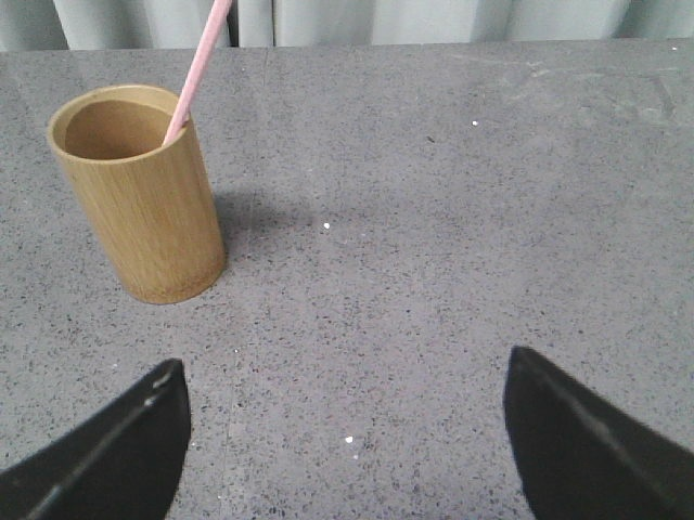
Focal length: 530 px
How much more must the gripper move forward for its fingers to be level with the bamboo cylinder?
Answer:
0.198 metres.
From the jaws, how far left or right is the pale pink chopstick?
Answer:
Left by 0.085 metres.
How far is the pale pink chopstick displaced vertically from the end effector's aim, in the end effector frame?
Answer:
Up by 0.052 metres.
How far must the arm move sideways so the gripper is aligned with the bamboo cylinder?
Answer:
Left by 0.118 metres.
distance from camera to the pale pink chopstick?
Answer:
0.287 metres.
